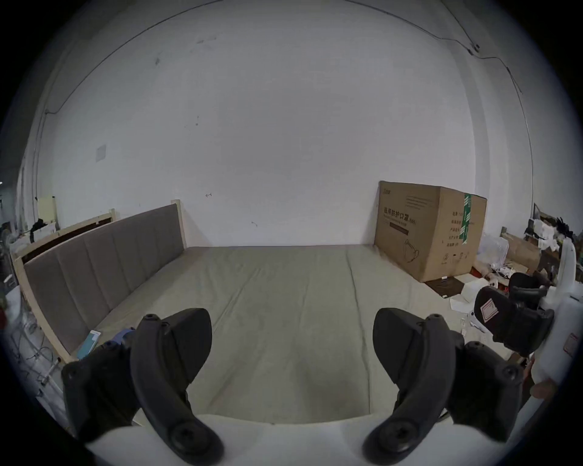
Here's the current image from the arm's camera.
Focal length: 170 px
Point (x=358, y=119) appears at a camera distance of 1012 mm.
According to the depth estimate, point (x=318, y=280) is 800 mm from the camera.
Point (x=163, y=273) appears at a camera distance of 800 mm.
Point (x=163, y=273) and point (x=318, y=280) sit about 860 mm from each other.
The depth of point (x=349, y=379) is 321 mm.
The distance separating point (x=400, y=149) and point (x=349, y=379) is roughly 1460 mm.
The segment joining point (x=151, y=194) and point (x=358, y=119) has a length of 1712 mm.
